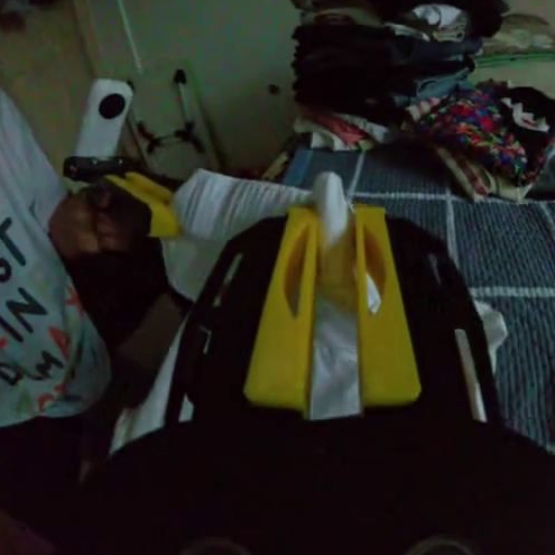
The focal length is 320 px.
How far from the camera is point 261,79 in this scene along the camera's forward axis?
4.040 feet

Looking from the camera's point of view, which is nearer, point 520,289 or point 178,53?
point 520,289

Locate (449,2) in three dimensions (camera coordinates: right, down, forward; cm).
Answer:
(28.8, -48.9, 36.3)

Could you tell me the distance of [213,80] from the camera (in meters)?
1.31

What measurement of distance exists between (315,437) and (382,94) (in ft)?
2.08

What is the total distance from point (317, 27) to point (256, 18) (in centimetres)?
72.4

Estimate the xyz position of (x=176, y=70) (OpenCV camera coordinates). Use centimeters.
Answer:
(-55.0, -97.3, 132.0)

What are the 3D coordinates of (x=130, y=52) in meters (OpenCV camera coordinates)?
(-0.827, -1.079, 1.292)

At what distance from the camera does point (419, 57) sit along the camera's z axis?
424 millimetres

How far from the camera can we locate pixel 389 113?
0.55m

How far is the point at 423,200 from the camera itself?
47.6cm

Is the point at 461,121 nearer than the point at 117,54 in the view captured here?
Yes

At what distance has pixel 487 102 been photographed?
0.44m

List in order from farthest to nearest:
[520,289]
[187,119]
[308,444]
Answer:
[187,119], [520,289], [308,444]

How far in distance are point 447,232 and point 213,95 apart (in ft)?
4.53

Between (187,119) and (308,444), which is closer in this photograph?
(308,444)

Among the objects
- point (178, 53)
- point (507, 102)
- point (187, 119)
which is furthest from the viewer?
point (187, 119)

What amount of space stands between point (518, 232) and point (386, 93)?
0.36 m

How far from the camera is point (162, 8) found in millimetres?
1084

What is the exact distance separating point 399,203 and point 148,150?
5.606ft

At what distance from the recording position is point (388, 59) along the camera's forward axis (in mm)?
421

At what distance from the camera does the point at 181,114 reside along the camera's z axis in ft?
4.97

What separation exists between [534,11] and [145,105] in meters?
1.92
